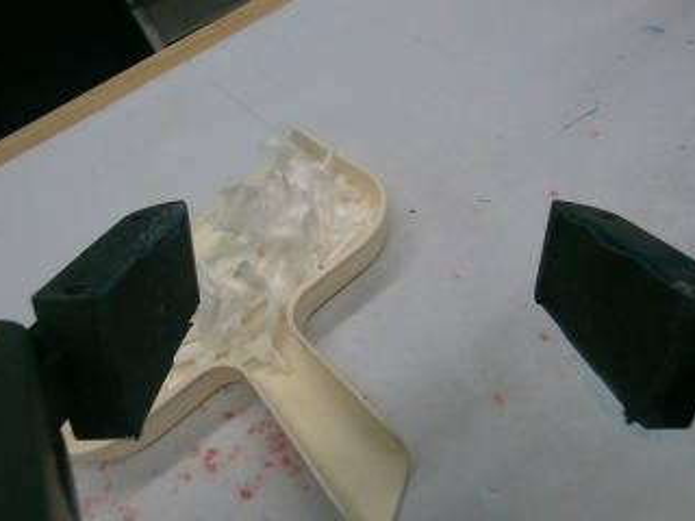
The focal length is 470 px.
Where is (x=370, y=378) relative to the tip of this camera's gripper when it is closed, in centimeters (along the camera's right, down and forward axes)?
(0.5, 4.9, 7.1)

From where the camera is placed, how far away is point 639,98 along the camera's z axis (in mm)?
235

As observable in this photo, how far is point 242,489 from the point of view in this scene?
163mm

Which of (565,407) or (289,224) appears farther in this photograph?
(289,224)

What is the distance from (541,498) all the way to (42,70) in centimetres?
187.9

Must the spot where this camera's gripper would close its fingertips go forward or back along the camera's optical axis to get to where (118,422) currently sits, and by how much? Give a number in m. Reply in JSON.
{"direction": "back", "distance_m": 0.033}

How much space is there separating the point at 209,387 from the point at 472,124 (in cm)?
18.6

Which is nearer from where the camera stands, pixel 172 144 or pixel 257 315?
pixel 257 315

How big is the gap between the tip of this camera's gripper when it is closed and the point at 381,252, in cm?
10.8

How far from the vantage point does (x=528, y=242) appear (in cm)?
19.9

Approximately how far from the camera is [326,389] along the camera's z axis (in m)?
0.18

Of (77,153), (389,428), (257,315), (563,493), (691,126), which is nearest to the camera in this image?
(563,493)

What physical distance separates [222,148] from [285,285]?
0.14 metres

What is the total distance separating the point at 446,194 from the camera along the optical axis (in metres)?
0.23

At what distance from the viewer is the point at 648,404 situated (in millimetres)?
76

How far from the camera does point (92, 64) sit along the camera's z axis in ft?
5.09

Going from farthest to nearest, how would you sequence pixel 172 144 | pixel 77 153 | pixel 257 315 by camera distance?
pixel 77 153, pixel 172 144, pixel 257 315

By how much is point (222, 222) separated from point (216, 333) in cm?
5.0

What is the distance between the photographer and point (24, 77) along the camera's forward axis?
5.008 ft

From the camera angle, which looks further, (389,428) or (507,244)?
(507,244)

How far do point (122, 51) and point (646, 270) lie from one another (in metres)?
1.81

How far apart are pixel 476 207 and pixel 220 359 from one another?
5.15 inches

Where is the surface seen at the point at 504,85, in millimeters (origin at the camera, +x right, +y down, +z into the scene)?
(89, -99, 267)

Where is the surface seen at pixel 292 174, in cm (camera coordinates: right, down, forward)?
(-2.6, -4.1, 22.4)

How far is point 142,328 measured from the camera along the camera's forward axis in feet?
0.26

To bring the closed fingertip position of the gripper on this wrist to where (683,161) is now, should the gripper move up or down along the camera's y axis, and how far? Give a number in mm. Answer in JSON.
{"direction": "up", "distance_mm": 38}

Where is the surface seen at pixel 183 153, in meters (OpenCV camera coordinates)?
(-0.107, -0.070, 0.306)
